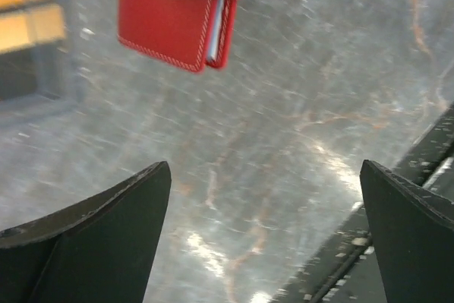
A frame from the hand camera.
[request] Would nudging the gold card located at 7,33 a little to the right in the camera's view make the gap between the gold card located at 7,33 and the gripper smaller or larger?
A: larger
B: smaller
[reply] B
[request] During a left-to-right gripper sweep in the camera's view, is the gold card located at 7,33 reached after or before the gripper's present spot?
A: after
B: before
[reply] B
